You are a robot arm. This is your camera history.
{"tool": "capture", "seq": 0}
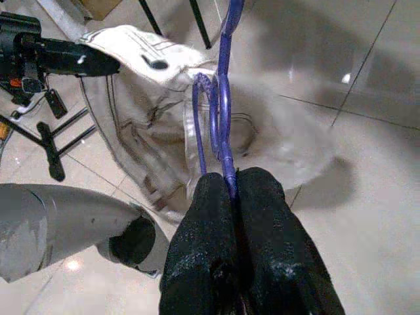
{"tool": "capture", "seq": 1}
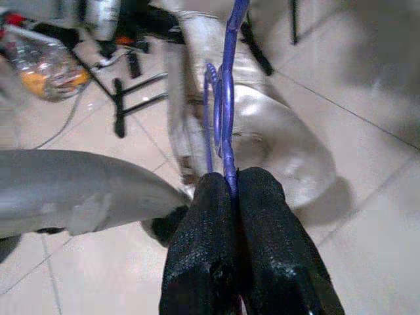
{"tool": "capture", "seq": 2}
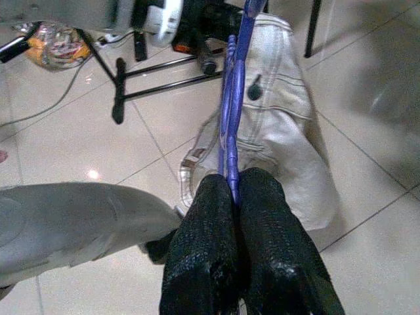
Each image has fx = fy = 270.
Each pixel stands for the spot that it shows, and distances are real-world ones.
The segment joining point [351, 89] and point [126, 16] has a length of 98.9 centimetres.
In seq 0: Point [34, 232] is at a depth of 27.5 centimetres.
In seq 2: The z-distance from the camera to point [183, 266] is 5.8 centimetres.
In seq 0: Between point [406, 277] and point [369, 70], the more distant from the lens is point [369, 70].
